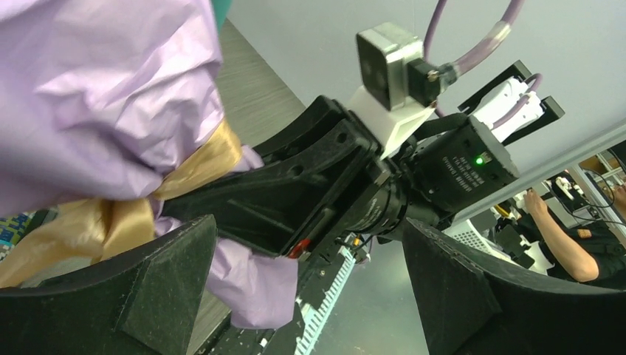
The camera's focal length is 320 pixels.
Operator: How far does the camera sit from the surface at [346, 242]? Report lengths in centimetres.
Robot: 69.7
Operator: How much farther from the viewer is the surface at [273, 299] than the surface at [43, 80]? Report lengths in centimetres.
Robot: 15.5
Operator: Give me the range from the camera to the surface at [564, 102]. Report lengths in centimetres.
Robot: 58.3
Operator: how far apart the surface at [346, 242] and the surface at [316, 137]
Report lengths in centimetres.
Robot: 51.9
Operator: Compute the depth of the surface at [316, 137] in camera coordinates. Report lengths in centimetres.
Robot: 20.9
